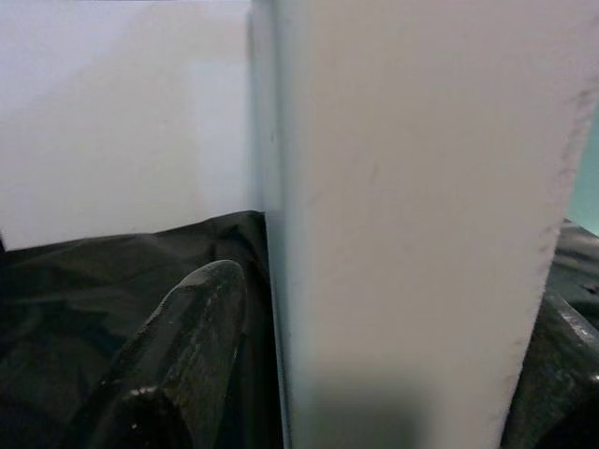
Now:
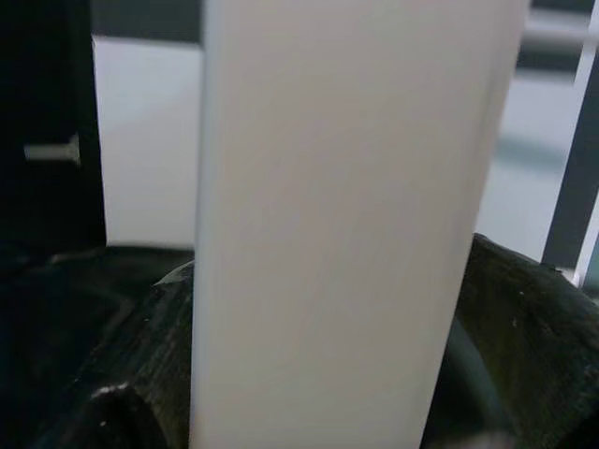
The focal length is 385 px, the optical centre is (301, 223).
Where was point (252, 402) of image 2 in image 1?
out of view
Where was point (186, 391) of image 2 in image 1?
on the gripper
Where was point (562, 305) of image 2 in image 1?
on the gripper
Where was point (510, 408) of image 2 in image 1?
on the gripper
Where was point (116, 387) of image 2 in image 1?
on the gripper
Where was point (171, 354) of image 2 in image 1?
on the gripper
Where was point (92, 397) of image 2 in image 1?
on the gripper
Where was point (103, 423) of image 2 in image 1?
on the gripper
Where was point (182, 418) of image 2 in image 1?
on the gripper
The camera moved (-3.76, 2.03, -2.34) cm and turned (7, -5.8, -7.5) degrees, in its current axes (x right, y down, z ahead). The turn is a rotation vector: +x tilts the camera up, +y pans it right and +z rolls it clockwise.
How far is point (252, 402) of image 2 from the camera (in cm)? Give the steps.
Same point in image 1: out of view, so can't triangulate
Depth ≈ 6.5 cm
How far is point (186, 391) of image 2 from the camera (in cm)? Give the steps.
Same point in image 1: it moves with the camera, so can't triangulate
Depth ≈ 6.4 cm
